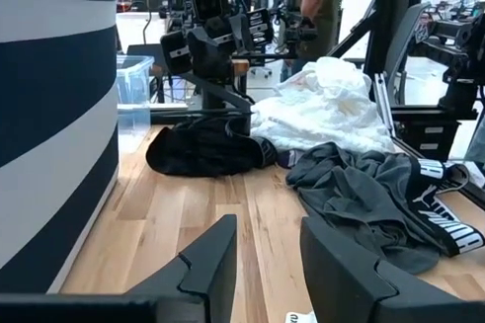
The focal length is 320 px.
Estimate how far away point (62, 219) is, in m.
0.296
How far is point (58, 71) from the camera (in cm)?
24.6
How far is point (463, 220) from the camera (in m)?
0.419
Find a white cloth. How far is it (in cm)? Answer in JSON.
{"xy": [321, 110], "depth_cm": 59.6}
